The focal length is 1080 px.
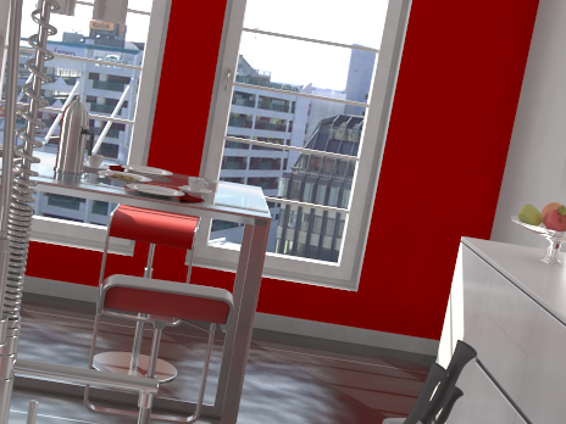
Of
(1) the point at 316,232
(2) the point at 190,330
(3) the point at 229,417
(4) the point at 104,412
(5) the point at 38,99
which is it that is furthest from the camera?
(1) the point at 316,232

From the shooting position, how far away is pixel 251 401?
4911mm

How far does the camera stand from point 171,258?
242 inches

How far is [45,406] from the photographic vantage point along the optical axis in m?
4.37

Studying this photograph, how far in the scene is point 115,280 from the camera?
3.14 meters

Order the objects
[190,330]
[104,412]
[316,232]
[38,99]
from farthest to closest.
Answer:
[316,232], [190,330], [104,412], [38,99]

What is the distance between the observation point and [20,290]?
133 centimetres

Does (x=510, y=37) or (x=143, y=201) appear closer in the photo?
(x=143, y=201)

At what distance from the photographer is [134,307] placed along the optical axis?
10.6 feet

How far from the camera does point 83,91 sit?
608 centimetres

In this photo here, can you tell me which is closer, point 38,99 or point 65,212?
point 38,99

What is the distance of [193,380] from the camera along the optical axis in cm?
505

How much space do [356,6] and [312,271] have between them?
1527mm

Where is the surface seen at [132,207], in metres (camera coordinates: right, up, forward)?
(-0.71, 0.02, 5.08)

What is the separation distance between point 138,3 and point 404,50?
4.93 feet

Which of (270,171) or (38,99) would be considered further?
(270,171)

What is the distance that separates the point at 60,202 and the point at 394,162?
1.92 meters

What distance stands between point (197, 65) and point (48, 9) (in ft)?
15.6

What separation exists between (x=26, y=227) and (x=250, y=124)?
4.89 m

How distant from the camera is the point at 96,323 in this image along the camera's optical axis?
3.55 metres

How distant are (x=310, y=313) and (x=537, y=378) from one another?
8.56ft

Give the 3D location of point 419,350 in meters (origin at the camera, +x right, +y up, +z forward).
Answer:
(0.78, -0.80, 6.30)

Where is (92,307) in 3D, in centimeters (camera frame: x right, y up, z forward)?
(-107, -54, 601)
